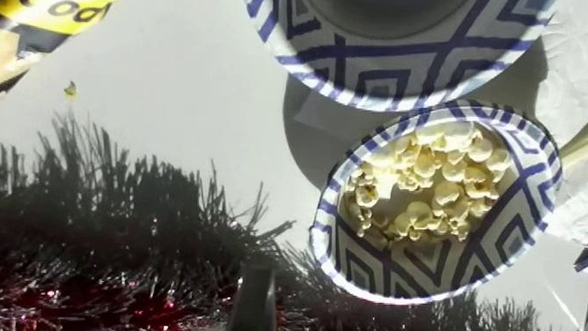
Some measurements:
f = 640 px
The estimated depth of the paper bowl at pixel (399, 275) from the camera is 400 mm.
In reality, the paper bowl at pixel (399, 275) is 144 mm wide.
